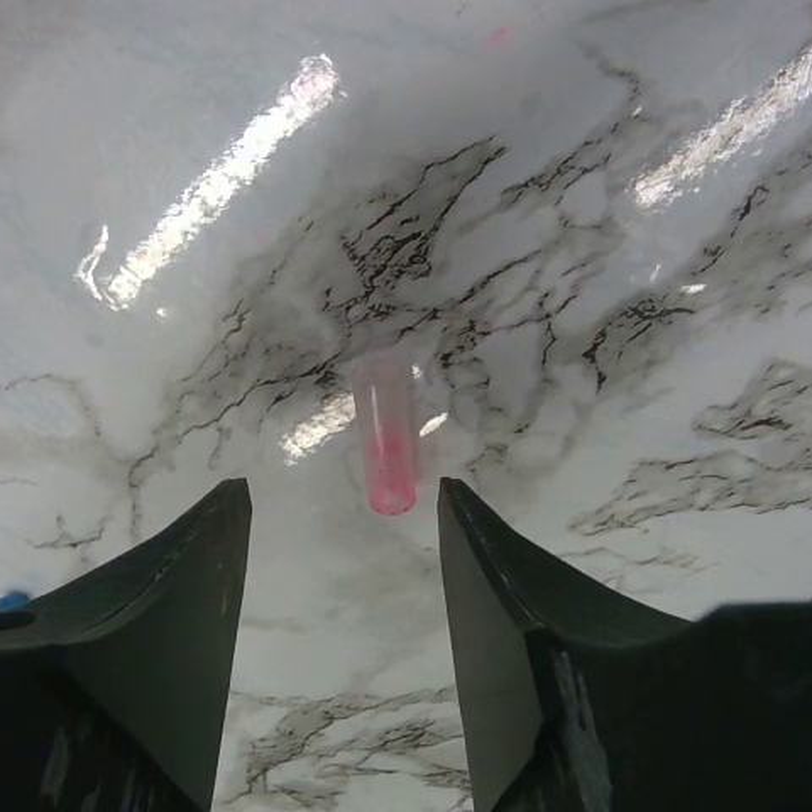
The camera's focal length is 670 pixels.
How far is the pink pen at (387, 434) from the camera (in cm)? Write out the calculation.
Physical span: about 1.4 cm
Edge pixels: (362, 438), (415, 431)
Span in the image = sqrt((415 - 362)^2 + (438 - 431)^2) = 53 px
Distance = focal length * physical span / span in the image = 670 * 1.4 / 53 = 17.7 cm
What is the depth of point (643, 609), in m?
0.076
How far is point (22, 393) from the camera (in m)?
0.183
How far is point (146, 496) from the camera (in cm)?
19.5
